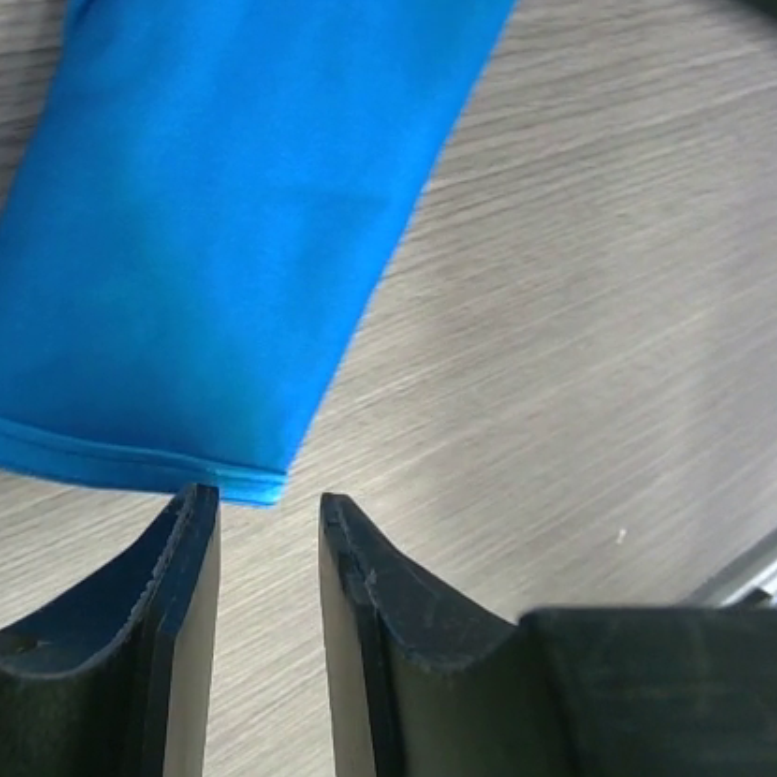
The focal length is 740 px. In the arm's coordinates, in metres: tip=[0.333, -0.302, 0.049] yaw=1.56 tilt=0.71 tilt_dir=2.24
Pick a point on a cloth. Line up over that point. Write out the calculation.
Cloth: at (249, 117)
Spot straight below the gripper: (249, 487)
Gap right in the picture ≈ 0.004 m
Gap up in the picture ≈ 0.072 m
Picture right, in the arm's axes = (cos(yaw), sin(yaw)) = (cos(1.56), sin(1.56)) = (0.011, 1.000)
Picture up, in the arm's axes = (-sin(yaw), cos(yaw)) = (-1.000, 0.011)
Move = gap right * picture right + gap up * picture up = 0.004 * (0.011, 1.000) + 0.072 * (-1.000, 0.011) = (-0.072, 0.005) m
New position = tip + move = (0.333, -0.302) + (-0.072, 0.005) = (0.261, -0.297) m
Length of the move = sqrt((-0.072)^2 + 0.005^2) = 0.072 m
Lined up before the move (within 0.02 m)? 0.072 >= 0.02, so no
